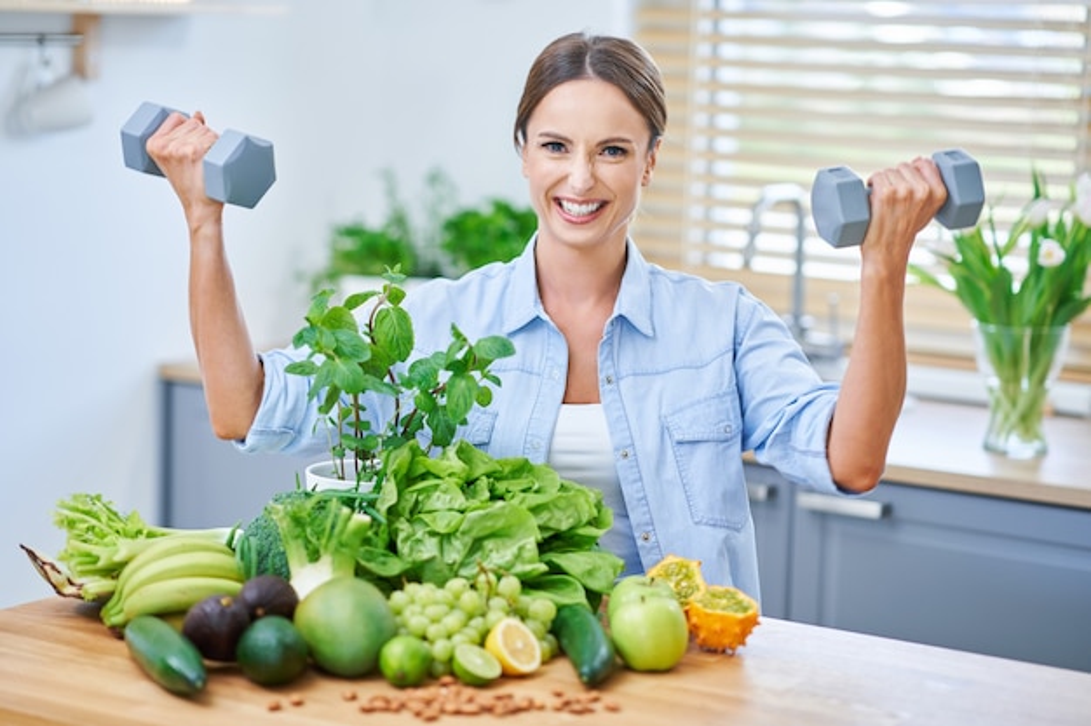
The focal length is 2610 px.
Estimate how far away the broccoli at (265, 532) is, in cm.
247.4
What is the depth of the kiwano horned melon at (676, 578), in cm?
249.4
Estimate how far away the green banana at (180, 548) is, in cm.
247.4
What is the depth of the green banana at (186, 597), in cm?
242.8
